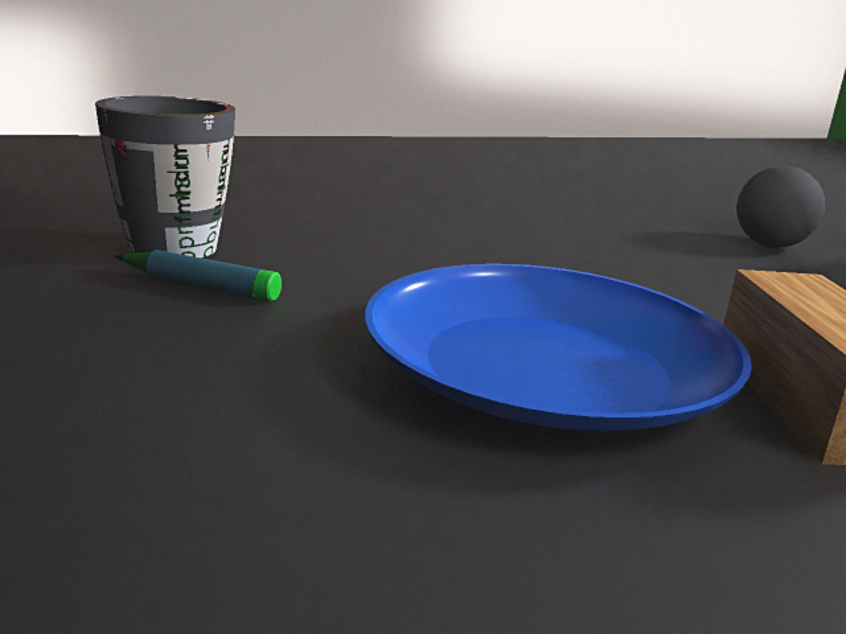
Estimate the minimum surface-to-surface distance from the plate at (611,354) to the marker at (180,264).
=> about 5.9 centimetres
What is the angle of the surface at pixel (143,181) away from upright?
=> about 8 deg
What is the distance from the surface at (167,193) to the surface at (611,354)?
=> about 24.0 centimetres
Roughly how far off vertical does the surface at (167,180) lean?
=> about 8 deg
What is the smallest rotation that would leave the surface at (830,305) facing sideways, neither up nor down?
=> about 90 deg
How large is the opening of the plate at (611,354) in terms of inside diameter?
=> about 15.4 centimetres
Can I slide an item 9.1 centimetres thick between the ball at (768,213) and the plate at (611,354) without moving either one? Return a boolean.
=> true
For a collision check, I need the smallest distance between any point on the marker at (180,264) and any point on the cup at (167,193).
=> about 1.7 centimetres
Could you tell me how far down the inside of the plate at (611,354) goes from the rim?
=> about 1.8 centimetres
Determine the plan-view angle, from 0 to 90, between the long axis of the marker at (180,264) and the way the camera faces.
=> about 74 deg
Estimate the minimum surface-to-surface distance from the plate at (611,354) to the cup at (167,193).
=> about 12.5 centimetres
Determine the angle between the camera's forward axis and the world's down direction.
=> about 68 deg
